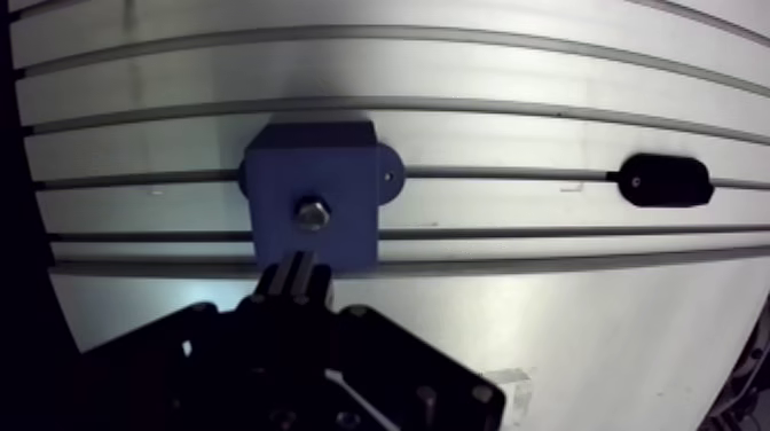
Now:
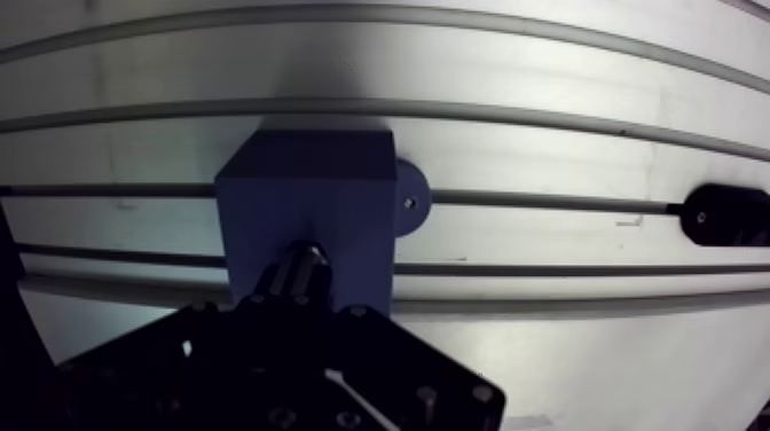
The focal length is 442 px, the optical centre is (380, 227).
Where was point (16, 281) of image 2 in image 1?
[47, 267]
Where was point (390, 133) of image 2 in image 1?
[371, 122]
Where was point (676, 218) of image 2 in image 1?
[614, 183]
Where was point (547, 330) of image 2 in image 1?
[511, 285]
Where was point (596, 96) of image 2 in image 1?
[533, 86]
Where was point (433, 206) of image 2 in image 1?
[408, 180]
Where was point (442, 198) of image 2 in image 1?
[415, 173]
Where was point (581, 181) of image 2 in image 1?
[527, 155]
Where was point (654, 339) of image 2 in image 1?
[610, 294]
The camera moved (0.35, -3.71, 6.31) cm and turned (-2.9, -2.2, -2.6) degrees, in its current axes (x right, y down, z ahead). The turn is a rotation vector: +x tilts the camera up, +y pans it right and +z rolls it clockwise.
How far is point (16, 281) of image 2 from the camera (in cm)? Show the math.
Match in image 1: (47, 267)
Lens distortion: too large to triangulate
Estimated depth ≈ 27.0 cm
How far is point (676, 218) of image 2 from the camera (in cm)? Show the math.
Match in image 1: (614, 183)
Lens distortion: too large to triangulate
Estimated depth ≈ 25.5 cm
